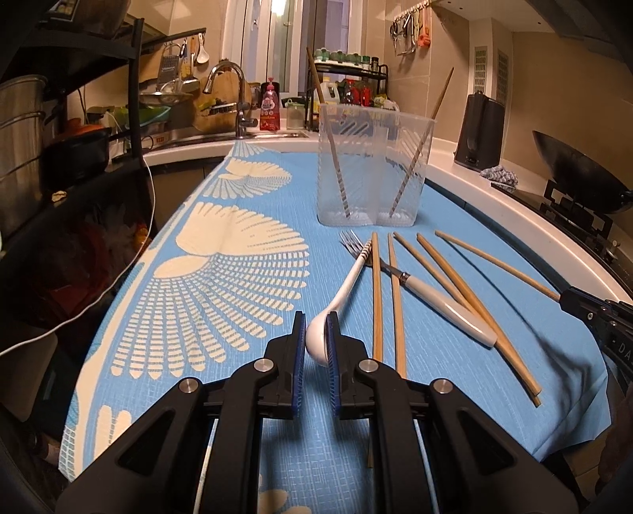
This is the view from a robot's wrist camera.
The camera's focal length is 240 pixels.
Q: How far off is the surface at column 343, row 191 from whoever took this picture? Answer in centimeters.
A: Looks like 29.3cm.
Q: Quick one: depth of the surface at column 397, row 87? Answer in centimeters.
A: Maybe 92.7cm.
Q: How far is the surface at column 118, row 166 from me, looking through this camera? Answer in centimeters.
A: I'd say 49.2cm.
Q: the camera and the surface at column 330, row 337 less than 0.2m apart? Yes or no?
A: yes
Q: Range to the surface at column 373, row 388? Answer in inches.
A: 2.7in, roughly.
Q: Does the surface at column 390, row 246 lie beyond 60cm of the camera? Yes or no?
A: no
